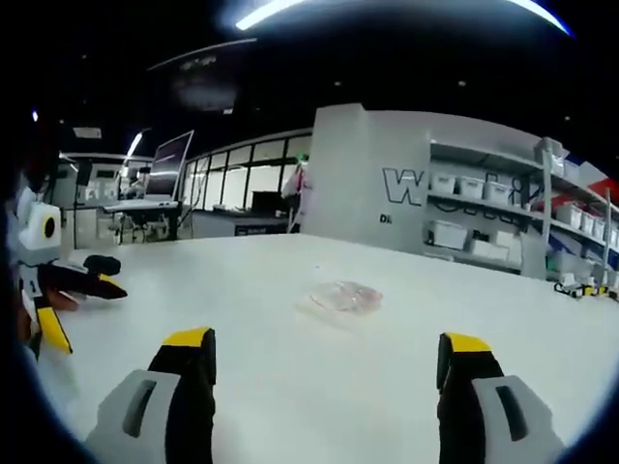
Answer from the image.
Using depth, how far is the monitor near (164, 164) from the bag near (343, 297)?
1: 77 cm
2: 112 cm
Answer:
1
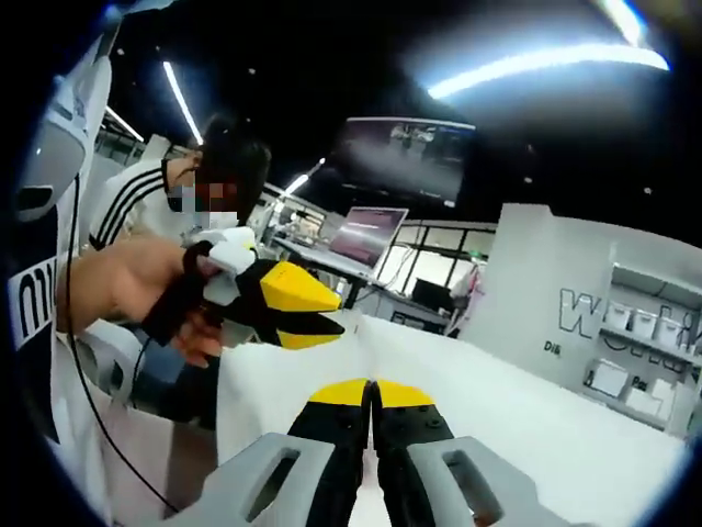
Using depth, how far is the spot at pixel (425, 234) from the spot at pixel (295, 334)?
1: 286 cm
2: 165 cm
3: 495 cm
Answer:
3
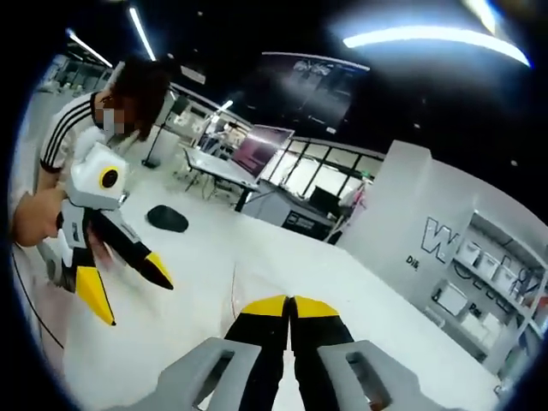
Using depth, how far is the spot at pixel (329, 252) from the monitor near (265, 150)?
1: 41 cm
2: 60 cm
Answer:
2
